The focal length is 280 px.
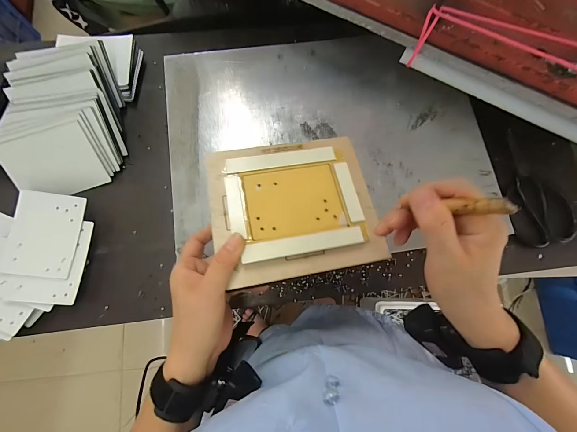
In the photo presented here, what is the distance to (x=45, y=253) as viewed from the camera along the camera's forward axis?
33.8 cm

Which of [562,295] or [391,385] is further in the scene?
[562,295]

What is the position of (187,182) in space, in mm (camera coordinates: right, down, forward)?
(-130, -43, 356)

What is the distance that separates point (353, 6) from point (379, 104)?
12.1cm

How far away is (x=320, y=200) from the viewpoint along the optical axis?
0.301 metres

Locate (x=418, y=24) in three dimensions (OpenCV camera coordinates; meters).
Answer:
(0.146, -0.216, 0.312)

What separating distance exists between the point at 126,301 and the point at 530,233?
54.0 cm

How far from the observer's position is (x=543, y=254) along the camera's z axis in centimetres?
37.8

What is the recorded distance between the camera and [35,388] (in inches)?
48.99

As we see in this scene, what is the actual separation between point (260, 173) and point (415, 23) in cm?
24.3

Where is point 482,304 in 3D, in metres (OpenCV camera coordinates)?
(0.144, 0.066, 0.206)

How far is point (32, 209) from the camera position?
34.0cm

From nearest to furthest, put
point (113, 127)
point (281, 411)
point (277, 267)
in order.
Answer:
1. point (281, 411)
2. point (277, 267)
3. point (113, 127)

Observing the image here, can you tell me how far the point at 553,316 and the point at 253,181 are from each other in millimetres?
1684

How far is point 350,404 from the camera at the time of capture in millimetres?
198

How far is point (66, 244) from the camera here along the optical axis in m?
0.341

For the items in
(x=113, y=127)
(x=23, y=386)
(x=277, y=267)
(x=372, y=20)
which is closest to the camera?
(x=277, y=267)

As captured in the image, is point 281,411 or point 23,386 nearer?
point 281,411

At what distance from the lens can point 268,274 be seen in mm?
275

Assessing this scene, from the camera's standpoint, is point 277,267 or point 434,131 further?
point 434,131

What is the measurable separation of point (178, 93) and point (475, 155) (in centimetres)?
41.5

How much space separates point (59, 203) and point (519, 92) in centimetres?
56.7

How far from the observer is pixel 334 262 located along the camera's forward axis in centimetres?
28.8
